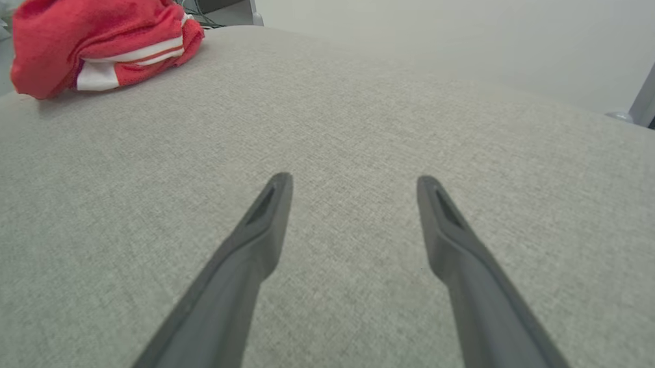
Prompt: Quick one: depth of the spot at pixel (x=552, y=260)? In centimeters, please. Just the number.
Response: 13.3

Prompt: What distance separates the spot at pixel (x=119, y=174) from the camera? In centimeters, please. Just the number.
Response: 21.3

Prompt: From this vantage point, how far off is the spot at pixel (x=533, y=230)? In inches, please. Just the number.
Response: 5.8

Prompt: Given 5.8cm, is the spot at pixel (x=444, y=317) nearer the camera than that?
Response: No.

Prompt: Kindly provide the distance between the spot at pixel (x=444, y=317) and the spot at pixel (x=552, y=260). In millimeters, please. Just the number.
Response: 59

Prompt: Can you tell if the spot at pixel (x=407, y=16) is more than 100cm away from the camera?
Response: No.

